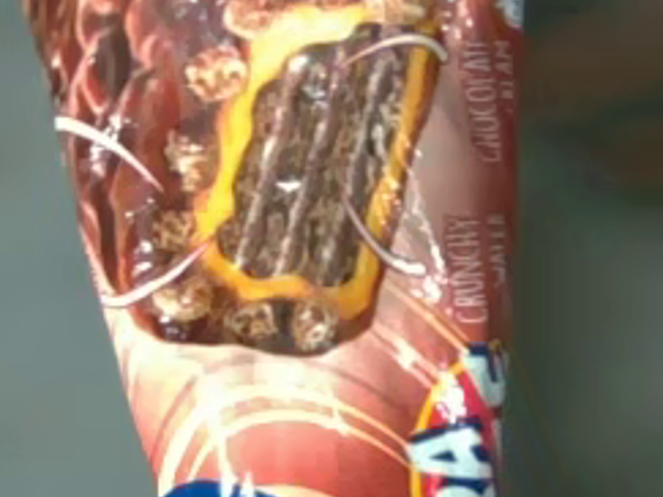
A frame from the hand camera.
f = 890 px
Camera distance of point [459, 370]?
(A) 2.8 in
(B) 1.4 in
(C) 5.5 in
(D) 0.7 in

A

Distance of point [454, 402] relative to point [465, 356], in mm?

4 mm.

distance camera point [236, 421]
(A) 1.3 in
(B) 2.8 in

B

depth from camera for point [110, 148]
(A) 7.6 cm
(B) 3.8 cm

A

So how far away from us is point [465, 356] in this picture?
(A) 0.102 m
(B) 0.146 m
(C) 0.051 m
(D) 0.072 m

D

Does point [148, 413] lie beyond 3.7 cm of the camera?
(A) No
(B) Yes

B

